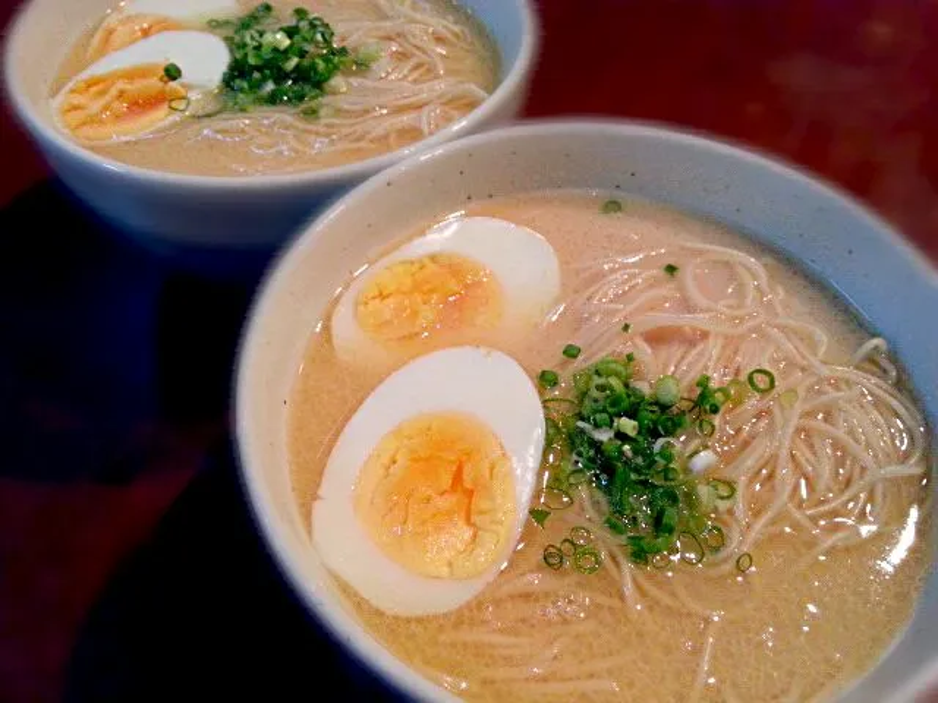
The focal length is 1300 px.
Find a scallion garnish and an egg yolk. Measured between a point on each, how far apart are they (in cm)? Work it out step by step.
Scallion garnish: pixel (636, 462), depth ≈ 24.7 cm
Egg yolk: pixel (438, 495), depth ≈ 24.4 cm
Difference across the image ≈ 3.8 cm
Depth difference = 24.7 - 24.4 = 0.3 cm
Distance = √(difference across the image² + depth difference²) = √(3.8² + 0.3²) = 3.8 cm
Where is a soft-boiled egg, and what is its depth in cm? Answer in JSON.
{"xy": [433, 482], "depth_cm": 24.5}
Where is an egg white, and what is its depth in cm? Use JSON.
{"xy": [386, 412], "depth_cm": 25.7}
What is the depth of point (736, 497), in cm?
25.0
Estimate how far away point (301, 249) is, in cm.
25.9
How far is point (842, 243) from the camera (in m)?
0.274
